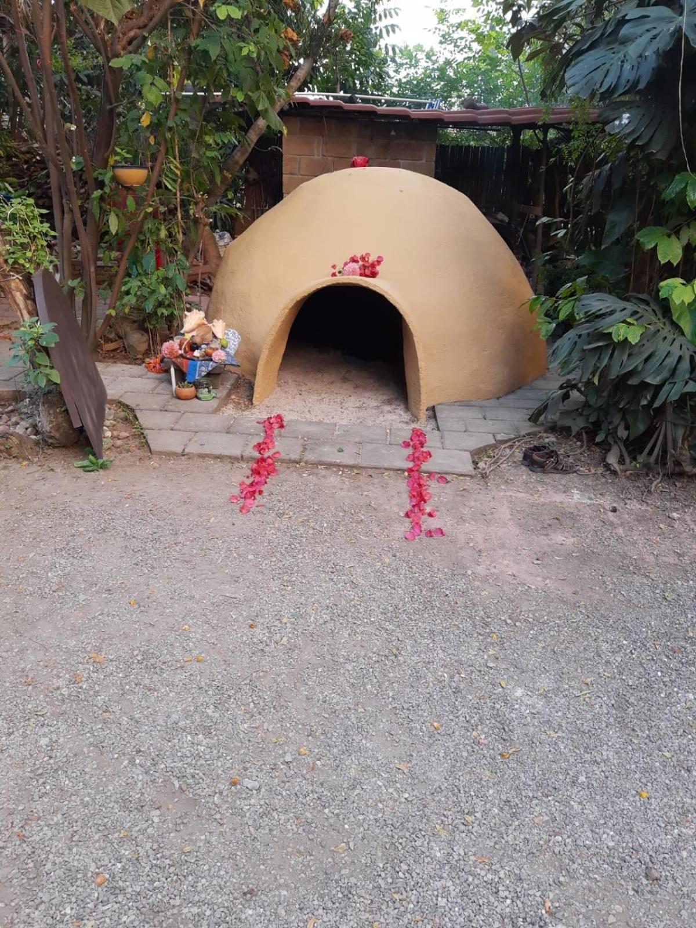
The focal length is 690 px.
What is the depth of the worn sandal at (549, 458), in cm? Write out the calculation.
Edges: (522, 464), (578, 465)
Physical span ≈ 35.3 cm
Span in pixels = √((578 - 522)² + (465 - 464)²) = 56 px
Distance from the camera = focal length · physical span / span in pixels = 690 · 35.3 / 56 = 434.9 cm
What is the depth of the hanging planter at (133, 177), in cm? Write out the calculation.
Edges: (113, 175), (148, 175)
Physical span ≈ 24.8 cm
Span in pixels = 148 - 113 = 35 px
Distance from the camera = focal length · physical span / span in pixels = 690 · 24.8 / 35 = 488.9 cm
